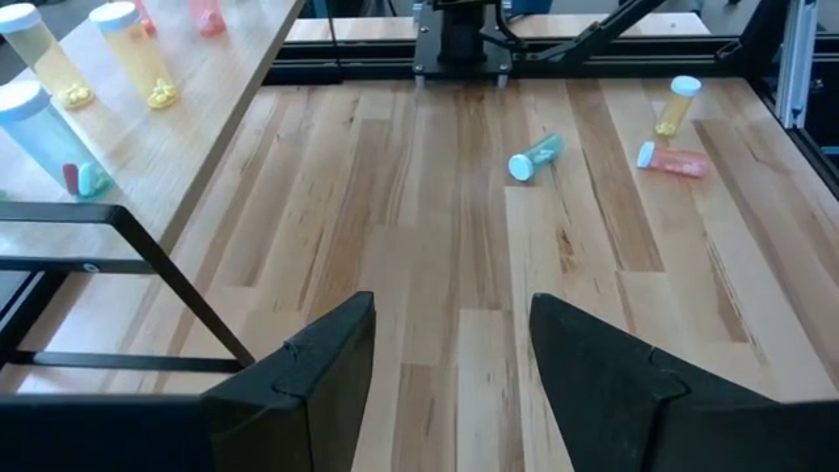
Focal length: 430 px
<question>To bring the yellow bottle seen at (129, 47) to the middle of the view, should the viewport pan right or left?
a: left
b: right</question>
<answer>a</answer>
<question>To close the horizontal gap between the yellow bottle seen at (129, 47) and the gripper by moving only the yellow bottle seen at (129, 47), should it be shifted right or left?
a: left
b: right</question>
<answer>b</answer>
